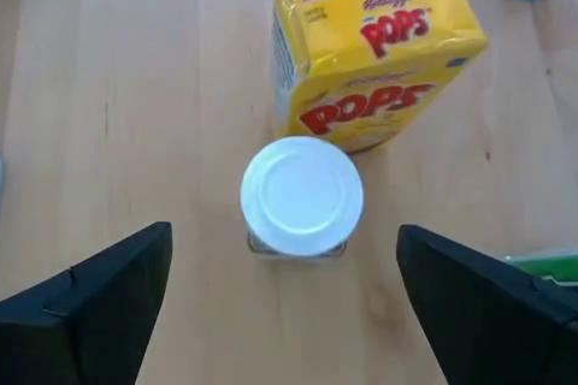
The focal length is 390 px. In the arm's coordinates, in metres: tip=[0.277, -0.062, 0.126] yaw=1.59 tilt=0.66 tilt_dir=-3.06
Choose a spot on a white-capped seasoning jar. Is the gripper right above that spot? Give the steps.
White-capped seasoning jar: pixel (302, 194)
Spot straight below the gripper: (279, 251)
Gap right in the image ≈ 0.008 m
Gap up in the image ≈ 0.021 m
Image right, in the arm's axes = (cos(yaw), sin(yaw)) = (cos(1.59), sin(1.59)) = (-0.019, 1.000)
Image up, in the arm's axes = (-sin(yaw), cos(yaw)) = (-1.000, -0.019)
Move = gap right · image right + gap up · image up = 0.008 · (-0.019, 1.000) + 0.021 · (-1.000, -0.019) = (-0.021, 0.008) m
Goal = tip + move = (0.277, -0.062) + (-0.021, 0.008) = (0.256, -0.054) m
Length of the move = √((-0.021)² + 0.008²) = 0.022 m
Lined up (within 0.02 m)? 0.022 ≥ 0.02, so no
